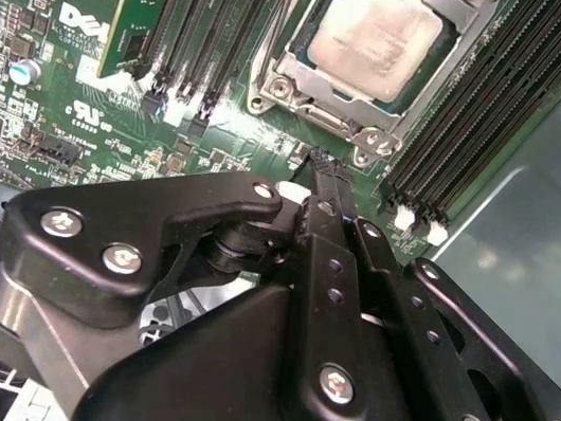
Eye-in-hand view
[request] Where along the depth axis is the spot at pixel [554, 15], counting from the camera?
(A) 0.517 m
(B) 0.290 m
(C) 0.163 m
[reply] C
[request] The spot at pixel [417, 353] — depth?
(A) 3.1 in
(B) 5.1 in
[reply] A
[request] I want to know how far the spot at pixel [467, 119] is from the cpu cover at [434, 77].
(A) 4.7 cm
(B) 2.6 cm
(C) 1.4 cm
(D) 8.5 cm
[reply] B
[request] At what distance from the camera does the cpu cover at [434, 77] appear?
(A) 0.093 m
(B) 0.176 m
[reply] B
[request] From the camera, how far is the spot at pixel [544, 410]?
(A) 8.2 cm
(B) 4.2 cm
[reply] A
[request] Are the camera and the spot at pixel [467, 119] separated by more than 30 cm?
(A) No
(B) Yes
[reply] A
